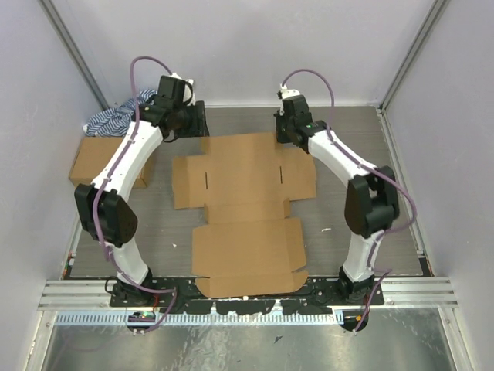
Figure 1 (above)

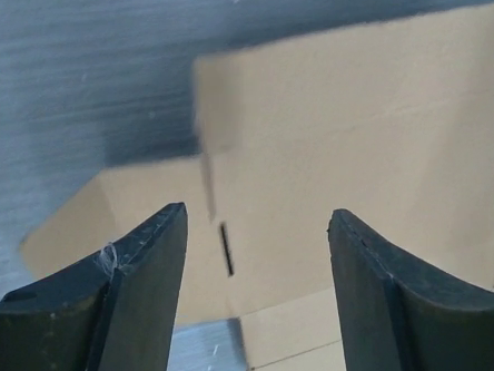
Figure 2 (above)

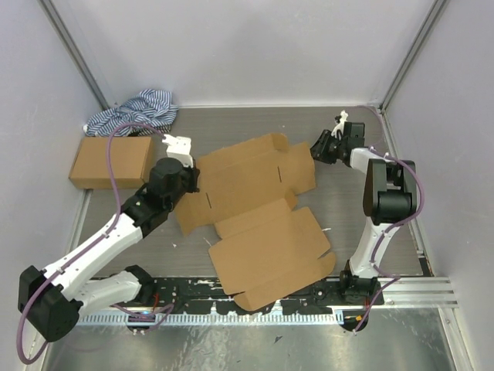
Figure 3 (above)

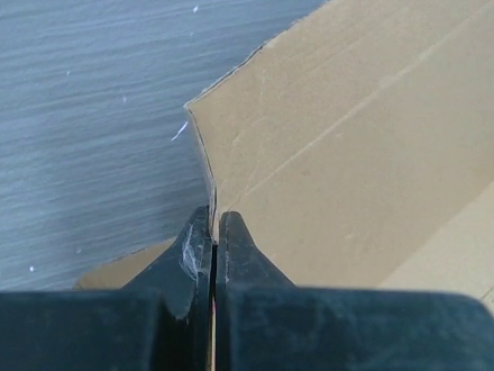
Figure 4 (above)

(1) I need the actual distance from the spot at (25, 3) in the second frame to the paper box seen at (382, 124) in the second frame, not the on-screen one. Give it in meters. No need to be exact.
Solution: Straight line: 0.26m.
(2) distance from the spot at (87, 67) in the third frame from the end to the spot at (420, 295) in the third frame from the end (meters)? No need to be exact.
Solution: It comes to 0.31m.
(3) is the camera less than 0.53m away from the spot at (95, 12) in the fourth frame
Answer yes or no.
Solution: Yes.
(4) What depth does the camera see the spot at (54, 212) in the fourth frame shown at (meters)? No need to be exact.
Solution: Its depth is about 0.34m.
